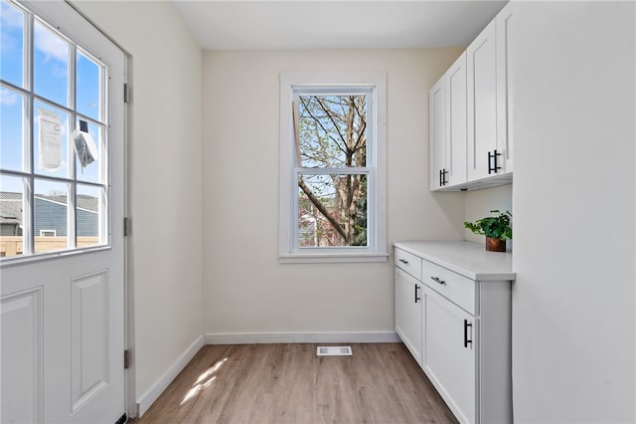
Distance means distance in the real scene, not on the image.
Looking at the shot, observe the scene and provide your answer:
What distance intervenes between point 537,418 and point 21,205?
2.10 meters

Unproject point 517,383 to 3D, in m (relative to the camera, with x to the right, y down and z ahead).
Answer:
(0.85, 0.73, 1.43)

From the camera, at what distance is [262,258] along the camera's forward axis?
117 inches

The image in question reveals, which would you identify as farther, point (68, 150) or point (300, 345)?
point (300, 345)

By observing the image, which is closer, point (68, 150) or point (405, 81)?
point (68, 150)

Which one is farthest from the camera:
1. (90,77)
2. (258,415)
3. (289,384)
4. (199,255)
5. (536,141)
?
(199,255)

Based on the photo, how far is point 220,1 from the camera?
2303 millimetres

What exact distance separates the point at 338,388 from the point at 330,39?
2676 mm

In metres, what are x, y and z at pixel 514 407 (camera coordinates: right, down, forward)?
(0.85, 0.84, 1.44)

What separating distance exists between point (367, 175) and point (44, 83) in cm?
233

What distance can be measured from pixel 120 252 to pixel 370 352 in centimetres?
200

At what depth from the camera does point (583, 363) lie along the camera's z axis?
1.08m

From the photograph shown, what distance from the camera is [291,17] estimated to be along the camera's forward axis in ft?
8.17

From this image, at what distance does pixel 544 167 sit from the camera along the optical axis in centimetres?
127

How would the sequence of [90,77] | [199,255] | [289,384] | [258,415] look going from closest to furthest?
[90,77] → [258,415] → [289,384] → [199,255]

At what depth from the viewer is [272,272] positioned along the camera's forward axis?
9.77 ft

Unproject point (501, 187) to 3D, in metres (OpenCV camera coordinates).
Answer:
(1.33, -0.18, 2.42)

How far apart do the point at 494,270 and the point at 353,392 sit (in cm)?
121

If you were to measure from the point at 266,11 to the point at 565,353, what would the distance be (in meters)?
2.62

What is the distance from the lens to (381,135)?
2.98 m

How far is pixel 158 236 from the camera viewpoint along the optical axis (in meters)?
2.13

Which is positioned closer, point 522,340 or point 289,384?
point 522,340

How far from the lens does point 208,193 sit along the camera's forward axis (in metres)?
2.97
